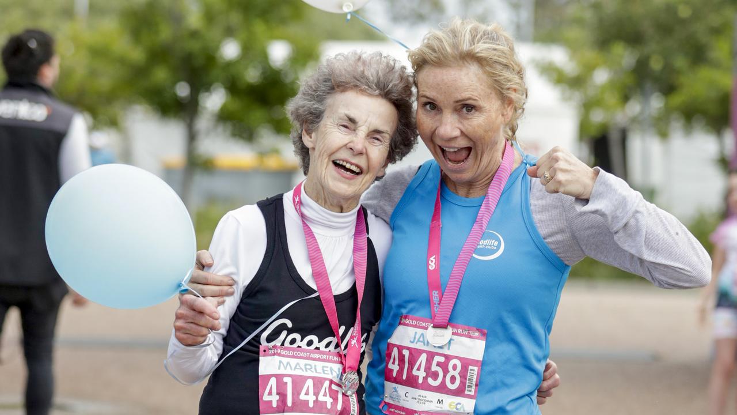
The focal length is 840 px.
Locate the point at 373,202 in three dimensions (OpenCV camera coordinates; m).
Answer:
(0.02, -0.02, 2.88)

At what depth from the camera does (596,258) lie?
252 cm

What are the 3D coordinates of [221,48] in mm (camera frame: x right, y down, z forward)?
(-2634, -2862, 15016)

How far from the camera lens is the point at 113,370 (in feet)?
25.2

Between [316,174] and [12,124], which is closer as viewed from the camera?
[316,174]

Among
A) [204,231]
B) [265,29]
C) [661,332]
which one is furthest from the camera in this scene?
[204,231]

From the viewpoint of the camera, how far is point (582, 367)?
326 inches

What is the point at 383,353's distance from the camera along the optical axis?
8.75 feet

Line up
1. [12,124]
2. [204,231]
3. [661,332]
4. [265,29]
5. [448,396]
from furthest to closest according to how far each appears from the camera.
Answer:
1. [204,231]
2. [265,29]
3. [661,332]
4. [12,124]
5. [448,396]

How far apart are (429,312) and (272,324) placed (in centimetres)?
48

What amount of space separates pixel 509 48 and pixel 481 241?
0.59m

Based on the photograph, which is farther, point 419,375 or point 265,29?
point 265,29

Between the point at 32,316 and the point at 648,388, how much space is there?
540 centimetres

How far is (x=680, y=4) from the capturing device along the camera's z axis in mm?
17547

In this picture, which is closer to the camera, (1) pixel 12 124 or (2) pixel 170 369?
(2) pixel 170 369

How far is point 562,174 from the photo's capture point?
2.33 meters

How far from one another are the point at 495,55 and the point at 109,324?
8.80m

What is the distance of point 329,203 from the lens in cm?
264

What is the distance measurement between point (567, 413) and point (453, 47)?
15.6 feet

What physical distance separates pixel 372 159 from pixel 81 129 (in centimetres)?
245

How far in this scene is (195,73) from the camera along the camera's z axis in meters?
15.3

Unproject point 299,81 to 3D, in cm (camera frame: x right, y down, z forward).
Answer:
(-23, -43, 282)

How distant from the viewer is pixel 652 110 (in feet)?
64.4
